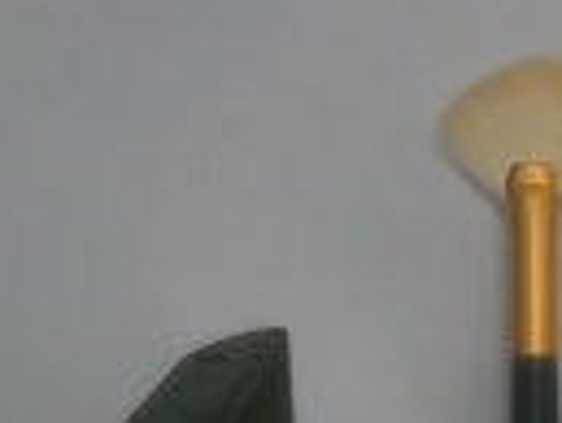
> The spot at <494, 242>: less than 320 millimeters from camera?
yes
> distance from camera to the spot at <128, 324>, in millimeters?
174 millimeters
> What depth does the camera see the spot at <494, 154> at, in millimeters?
172 millimeters
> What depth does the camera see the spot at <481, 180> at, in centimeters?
17.2 centimeters
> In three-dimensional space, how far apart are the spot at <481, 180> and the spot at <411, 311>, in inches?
1.1 inches
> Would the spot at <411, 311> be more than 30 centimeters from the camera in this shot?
no
